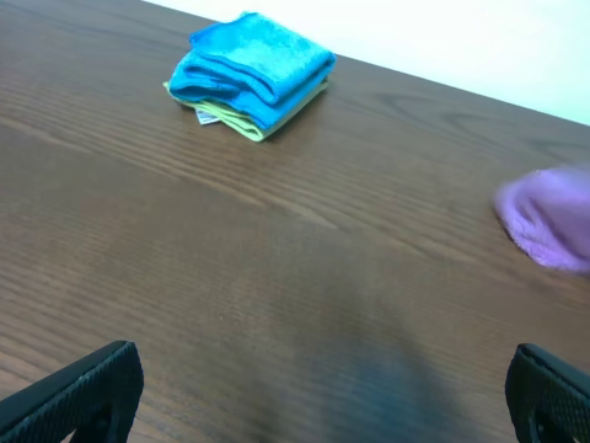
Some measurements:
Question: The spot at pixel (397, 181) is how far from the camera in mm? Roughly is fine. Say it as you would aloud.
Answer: Three hundred seventy-nine millimetres

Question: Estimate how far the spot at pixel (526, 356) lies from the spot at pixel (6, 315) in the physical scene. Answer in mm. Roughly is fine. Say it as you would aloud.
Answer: Two hundred sixty-six millimetres

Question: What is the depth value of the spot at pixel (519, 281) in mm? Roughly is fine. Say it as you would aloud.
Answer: Three hundred seven millimetres

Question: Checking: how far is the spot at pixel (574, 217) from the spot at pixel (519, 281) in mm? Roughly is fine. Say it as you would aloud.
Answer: Seventy-one millimetres

